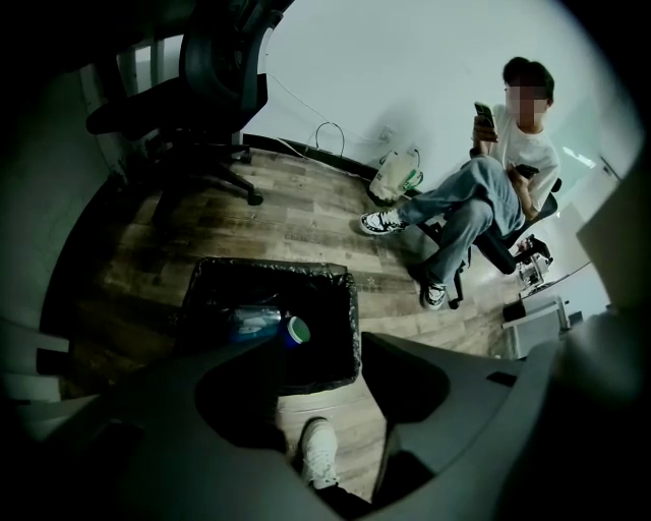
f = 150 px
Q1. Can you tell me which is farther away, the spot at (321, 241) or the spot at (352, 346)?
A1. That's the spot at (321, 241).

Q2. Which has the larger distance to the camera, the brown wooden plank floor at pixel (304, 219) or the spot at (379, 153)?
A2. The spot at (379, 153) is further.

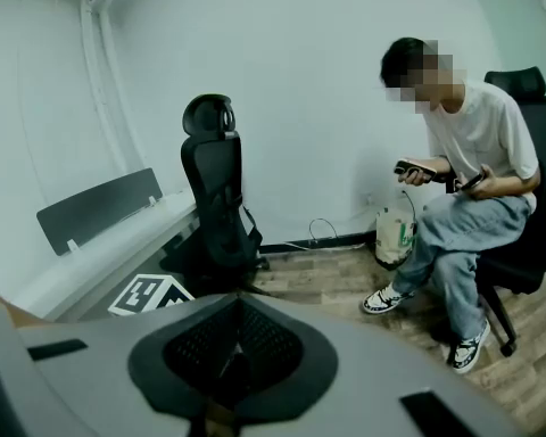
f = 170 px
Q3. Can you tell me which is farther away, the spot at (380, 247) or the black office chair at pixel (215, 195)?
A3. That's the spot at (380, 247).

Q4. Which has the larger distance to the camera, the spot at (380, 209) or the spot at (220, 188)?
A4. The spot at (380, 209) is further.

